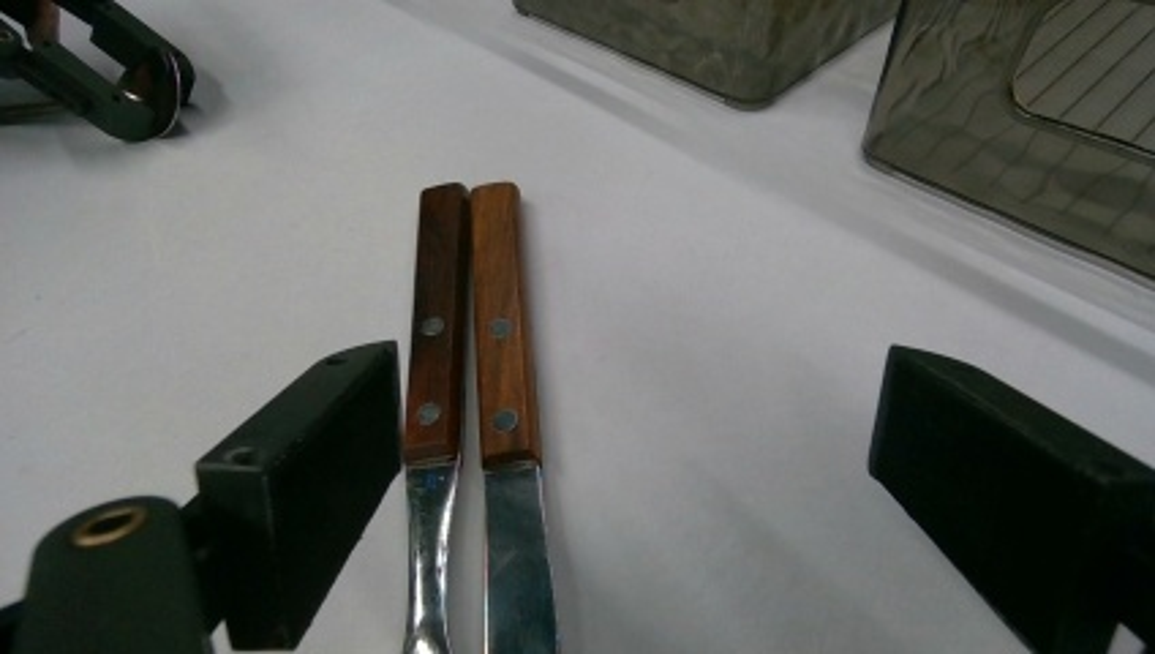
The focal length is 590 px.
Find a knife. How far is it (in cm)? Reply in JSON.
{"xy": [518, 584], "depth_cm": 11.8}
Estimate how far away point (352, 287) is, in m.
0.182
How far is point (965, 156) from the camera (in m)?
0.165
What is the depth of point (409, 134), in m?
0.231
